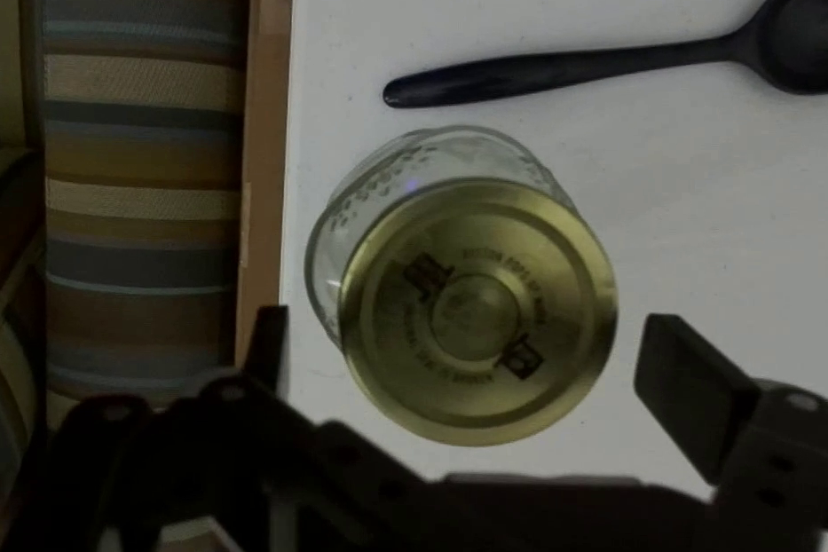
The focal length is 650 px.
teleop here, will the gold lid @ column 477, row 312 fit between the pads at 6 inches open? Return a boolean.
true
